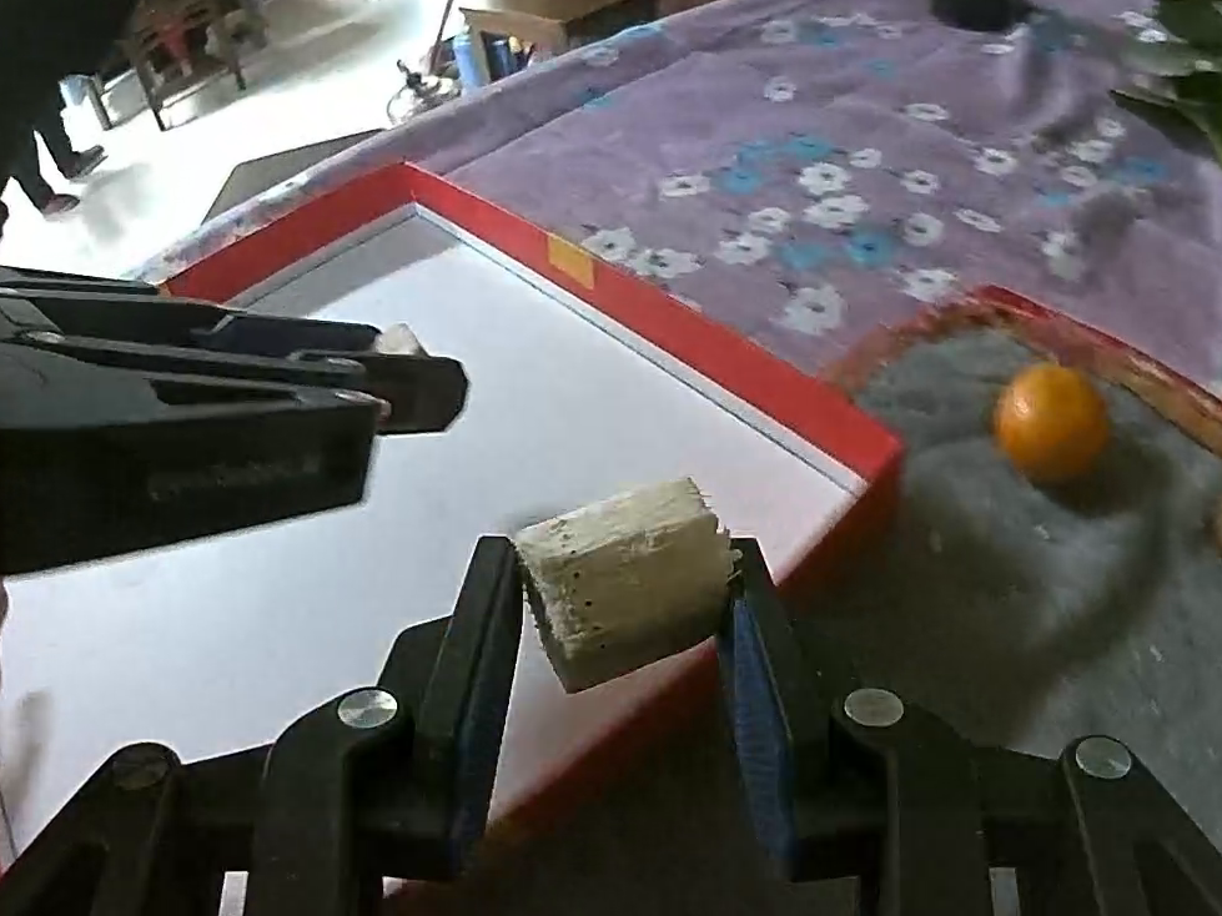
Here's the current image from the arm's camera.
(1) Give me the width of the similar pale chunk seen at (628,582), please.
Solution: 2.9 cm.
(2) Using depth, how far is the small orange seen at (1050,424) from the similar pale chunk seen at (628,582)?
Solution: 14.3 cm.
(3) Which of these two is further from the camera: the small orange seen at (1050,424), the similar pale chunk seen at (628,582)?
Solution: The small orange.
